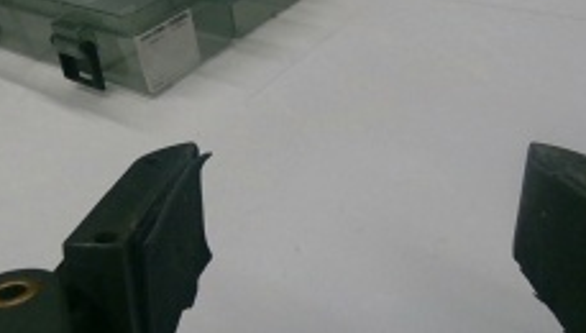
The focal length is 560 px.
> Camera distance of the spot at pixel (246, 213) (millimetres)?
About 198 mm from the camera.
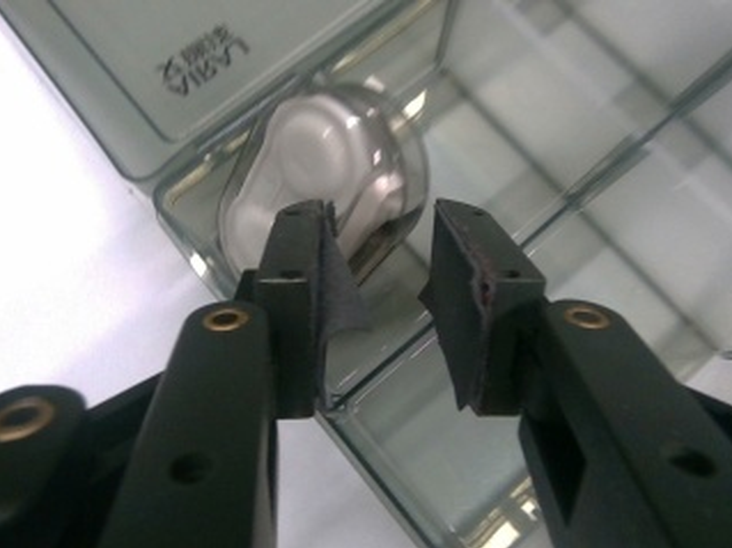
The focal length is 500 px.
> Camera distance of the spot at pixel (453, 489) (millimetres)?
About 139 mm from the camera.
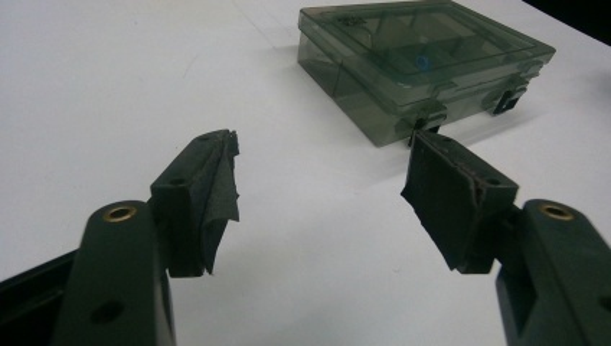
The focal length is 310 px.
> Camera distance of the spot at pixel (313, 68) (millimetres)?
About 277 mm from the camera.
